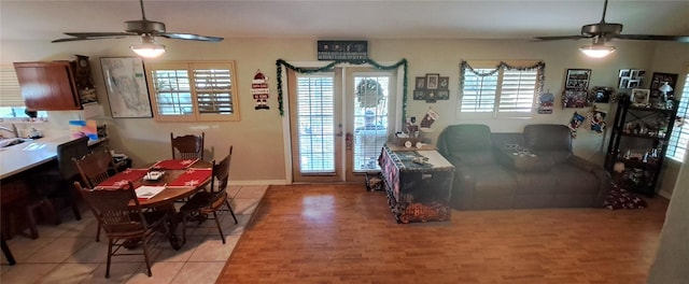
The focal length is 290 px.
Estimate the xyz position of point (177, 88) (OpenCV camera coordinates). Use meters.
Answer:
(-2.44, -0.78, 4.24)

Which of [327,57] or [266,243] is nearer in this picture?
[266,243]

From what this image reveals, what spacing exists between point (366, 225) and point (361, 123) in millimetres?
1641

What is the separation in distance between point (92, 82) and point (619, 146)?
7.97 meters

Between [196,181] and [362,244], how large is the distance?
1.84 meters

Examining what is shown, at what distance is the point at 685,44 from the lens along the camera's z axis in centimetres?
386

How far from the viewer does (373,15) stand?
3262mm

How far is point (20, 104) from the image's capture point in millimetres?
4188

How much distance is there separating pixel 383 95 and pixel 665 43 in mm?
3995

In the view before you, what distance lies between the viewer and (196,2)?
114 inches

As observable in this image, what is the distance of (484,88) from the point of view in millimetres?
4438

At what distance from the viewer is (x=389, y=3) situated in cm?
293

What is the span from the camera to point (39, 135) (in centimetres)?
418

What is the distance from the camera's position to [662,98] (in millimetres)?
4039

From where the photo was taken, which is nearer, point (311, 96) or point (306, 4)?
point (306, 4)

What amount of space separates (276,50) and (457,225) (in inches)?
132

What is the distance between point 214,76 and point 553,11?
4.27 m

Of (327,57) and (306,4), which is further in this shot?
(327,57)

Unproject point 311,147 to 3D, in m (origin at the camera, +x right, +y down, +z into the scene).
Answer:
(-0.52, 0.09, 4.62)

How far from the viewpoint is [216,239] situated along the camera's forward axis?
3199mm

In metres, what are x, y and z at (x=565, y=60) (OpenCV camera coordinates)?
(3.29, -1.21, 4.34)
